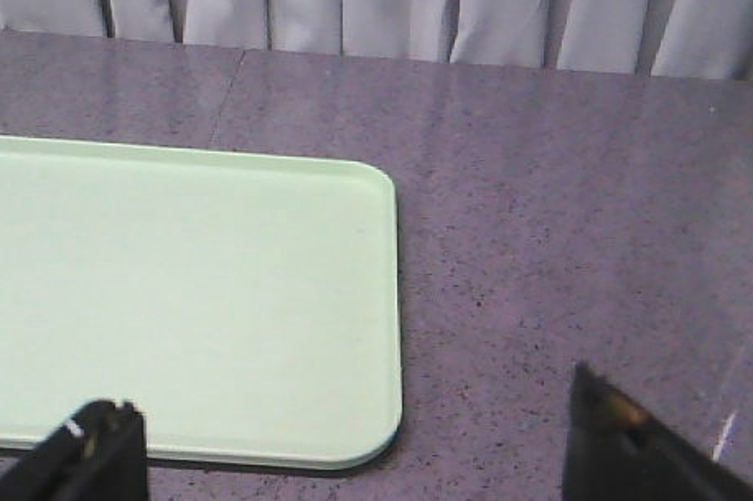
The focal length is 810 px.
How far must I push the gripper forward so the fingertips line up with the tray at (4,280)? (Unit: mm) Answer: 312
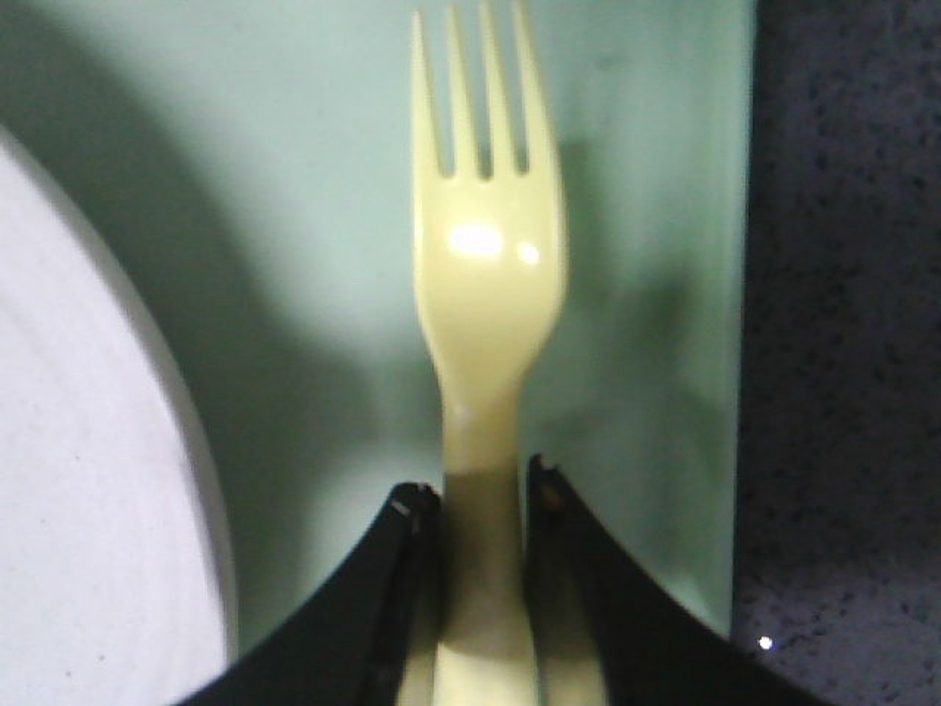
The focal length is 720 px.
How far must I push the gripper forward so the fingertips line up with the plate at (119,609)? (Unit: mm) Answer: 27
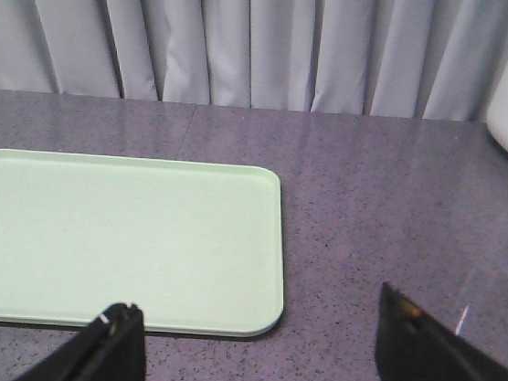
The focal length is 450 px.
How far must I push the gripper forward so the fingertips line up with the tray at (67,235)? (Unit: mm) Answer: 311
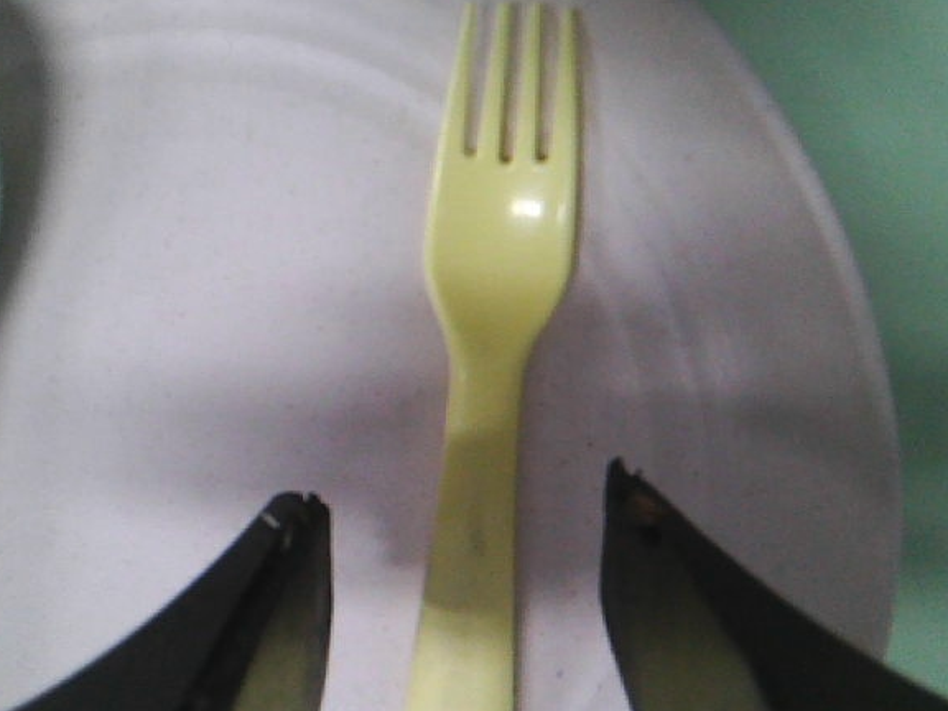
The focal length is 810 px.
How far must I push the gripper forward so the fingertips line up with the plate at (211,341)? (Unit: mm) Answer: 39
